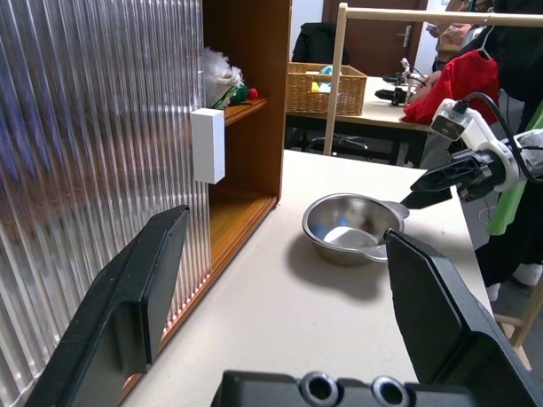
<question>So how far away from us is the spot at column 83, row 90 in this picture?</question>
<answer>approximately 0.173 metres</answer>
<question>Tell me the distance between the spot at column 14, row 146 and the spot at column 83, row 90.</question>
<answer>approximately 0.045 metres</answer>
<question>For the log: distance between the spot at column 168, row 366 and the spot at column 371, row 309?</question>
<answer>approximately 0.199 metres</answer>
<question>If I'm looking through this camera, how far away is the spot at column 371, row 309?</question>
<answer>approximately 0.351 metres</answer>
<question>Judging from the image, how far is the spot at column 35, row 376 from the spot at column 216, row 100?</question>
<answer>approximately 0.261 metres</answer>
